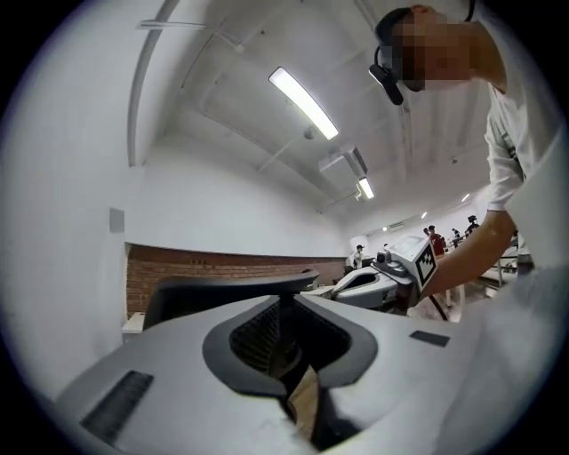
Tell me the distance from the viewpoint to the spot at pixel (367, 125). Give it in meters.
2.18 m
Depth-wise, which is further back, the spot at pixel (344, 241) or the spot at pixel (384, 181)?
The spot at pixel (344, 241)
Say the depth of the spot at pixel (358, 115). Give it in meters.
2.00 m
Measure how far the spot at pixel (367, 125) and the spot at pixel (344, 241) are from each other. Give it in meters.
3.96 m
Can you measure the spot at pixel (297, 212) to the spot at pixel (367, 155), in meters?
2.40 m
